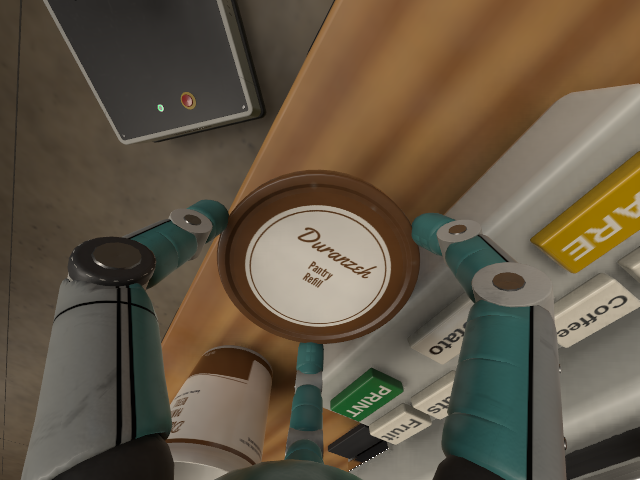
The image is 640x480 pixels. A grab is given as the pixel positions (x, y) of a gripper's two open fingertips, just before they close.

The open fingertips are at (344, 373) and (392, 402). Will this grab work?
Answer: Yes

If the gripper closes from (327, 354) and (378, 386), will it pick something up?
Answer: No

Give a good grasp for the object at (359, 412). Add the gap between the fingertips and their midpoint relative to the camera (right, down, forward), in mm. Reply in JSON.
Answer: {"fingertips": [[338, 380], [389, 403]], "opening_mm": 56, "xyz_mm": [39, 133, 198]}

